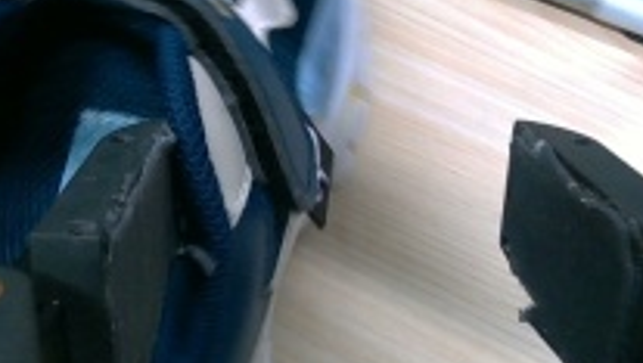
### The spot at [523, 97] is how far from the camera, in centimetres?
20.5

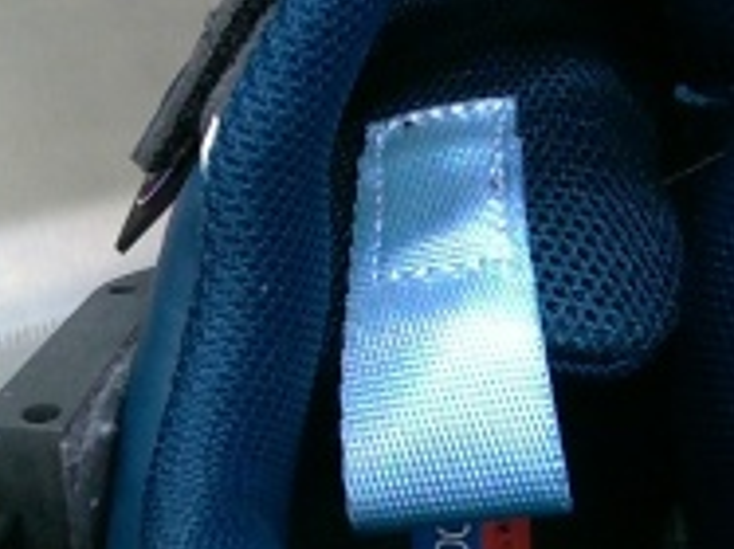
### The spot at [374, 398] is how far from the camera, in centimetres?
7.1

